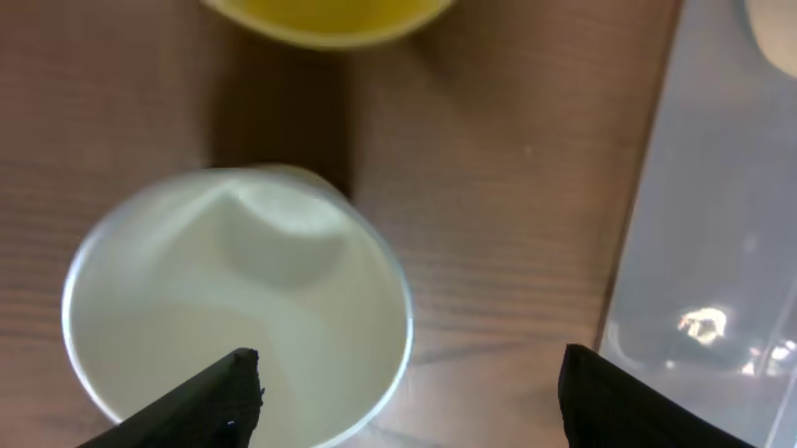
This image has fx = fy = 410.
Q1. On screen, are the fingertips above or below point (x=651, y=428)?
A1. above

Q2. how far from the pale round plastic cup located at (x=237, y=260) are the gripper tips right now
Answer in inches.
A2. 3.7

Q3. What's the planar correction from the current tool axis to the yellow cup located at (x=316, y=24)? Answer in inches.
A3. 1.3 left, then 2.9 up

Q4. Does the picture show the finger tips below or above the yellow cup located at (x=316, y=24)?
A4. below

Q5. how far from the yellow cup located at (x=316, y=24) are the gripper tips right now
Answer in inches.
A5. 5.1

